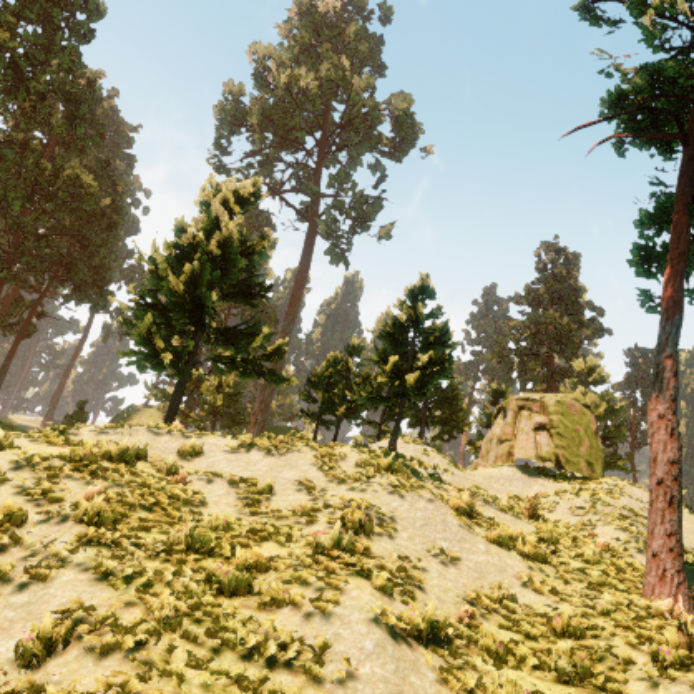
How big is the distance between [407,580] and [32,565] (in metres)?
5.70

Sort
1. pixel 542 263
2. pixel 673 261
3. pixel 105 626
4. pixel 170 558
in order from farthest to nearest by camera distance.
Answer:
pixel 542 263, pixel 673 261, pixel 170 558, pixel 105 626

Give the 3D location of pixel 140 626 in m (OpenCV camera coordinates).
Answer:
(-2.37, 3.25, 6.55)

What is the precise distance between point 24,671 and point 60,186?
41.9 metres

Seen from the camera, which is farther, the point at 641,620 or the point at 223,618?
the point at 641,620

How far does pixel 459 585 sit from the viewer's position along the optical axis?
994 centimetres

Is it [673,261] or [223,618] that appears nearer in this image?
[223,618]

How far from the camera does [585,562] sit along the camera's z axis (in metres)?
12.2

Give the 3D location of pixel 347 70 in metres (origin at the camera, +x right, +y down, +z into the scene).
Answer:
(0.30, -28.76, 54.05)

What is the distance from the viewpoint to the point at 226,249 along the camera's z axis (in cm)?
1834

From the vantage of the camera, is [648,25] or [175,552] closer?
[175,552]

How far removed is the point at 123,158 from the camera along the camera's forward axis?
2614 inches

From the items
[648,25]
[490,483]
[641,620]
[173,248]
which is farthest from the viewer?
[490,483]

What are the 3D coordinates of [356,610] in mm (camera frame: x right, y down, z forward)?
(164, 3543, 7358)

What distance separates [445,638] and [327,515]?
3.75 meters

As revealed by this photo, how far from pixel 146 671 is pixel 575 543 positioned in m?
10.8

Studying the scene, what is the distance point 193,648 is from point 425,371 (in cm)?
1157

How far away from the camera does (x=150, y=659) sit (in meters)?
5.97

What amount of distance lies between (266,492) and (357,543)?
9.55 ft

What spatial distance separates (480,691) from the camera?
23.0 ft

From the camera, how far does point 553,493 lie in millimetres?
19986

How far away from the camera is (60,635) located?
252 inches

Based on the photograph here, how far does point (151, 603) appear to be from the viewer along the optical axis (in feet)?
22.7
